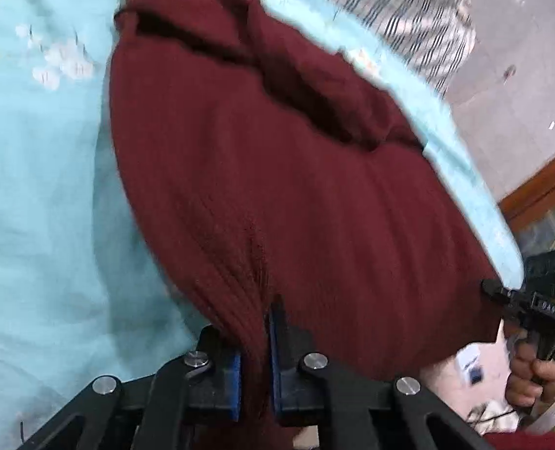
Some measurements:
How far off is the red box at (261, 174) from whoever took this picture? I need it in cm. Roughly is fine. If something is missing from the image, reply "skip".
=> skip
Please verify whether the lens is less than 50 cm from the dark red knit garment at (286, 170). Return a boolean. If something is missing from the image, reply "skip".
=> True
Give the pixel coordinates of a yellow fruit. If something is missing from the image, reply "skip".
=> skip
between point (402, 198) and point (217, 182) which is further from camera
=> Point (402, 198)
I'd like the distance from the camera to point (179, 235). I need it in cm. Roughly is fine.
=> 11 cm
